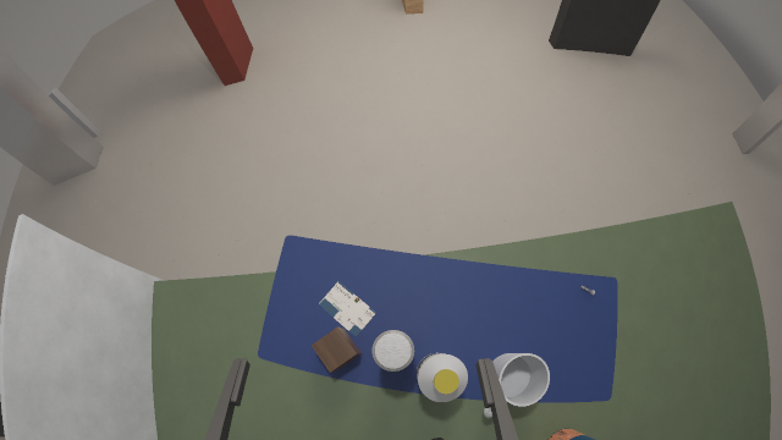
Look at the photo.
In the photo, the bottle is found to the right of the gripper.
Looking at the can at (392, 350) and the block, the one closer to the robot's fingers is the can.
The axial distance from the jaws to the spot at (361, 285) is 0.325 metres.
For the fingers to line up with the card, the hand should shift 0.053 metres to the left.
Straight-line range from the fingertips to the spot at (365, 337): 0.426 metres.
